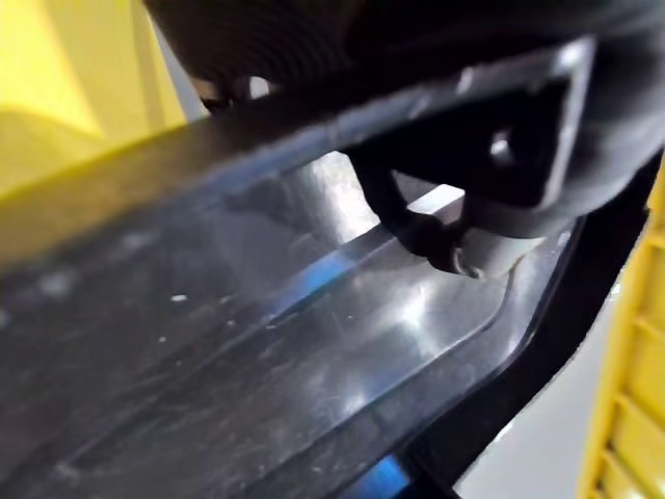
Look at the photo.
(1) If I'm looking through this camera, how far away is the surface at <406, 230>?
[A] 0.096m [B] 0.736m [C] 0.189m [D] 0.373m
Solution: [A]
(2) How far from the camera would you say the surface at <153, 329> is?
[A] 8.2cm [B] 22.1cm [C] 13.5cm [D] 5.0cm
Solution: [A]
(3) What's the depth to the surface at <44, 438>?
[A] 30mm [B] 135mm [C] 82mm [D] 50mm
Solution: [C]
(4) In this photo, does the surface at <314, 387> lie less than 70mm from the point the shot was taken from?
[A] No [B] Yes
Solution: [A]
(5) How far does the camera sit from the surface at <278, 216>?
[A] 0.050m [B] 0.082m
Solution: [B]
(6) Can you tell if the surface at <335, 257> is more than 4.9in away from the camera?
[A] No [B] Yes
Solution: [A]
